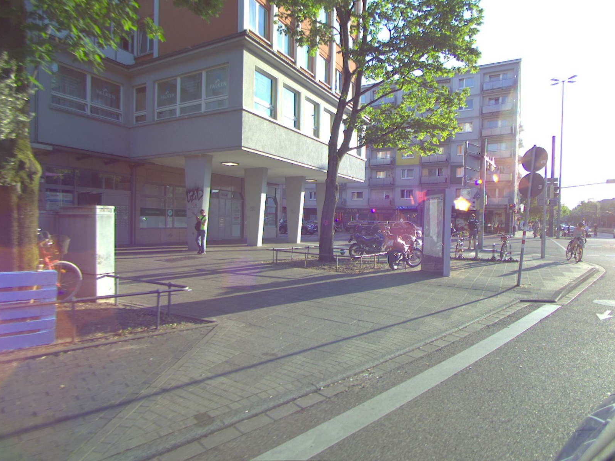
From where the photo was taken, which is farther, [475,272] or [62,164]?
[62,164]

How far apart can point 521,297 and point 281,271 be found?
5.70 metres

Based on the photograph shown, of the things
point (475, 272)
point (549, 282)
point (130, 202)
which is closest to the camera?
point (549, 282)

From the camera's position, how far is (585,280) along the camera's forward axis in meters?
10.2

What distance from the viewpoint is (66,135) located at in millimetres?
15268

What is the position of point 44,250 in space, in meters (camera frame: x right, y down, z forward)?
(-3.87, 0.28, 5.48)

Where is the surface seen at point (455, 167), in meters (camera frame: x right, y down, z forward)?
(19.47, -8.00, 51.04)

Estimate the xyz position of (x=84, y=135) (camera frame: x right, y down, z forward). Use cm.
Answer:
(-951, -391, 1589)

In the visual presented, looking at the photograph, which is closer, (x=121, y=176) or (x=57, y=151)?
(x=57, y=151)

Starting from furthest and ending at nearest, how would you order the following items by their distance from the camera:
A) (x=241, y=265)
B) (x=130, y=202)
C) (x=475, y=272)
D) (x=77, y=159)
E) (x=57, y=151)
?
(x=130, y=202) > (x=77, y=159) > (x=57, y=151) > (x=241, y=265) > (x=475, y=272)

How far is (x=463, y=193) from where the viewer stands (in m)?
50.9

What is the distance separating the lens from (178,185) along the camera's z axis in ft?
67.8

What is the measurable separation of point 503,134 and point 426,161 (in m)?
9.49

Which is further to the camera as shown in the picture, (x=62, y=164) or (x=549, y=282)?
(x=62, y=164)

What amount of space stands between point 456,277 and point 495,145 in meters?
46.1

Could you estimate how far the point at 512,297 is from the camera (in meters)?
7.83

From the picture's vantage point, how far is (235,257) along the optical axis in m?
13.5

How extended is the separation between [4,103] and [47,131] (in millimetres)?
13089

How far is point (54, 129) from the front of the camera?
1484 centimetres

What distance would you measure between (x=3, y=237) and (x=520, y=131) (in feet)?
206

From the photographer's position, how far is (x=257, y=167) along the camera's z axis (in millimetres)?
19749

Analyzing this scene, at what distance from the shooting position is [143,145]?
1731 centimetres

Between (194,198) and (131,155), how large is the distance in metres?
4.34
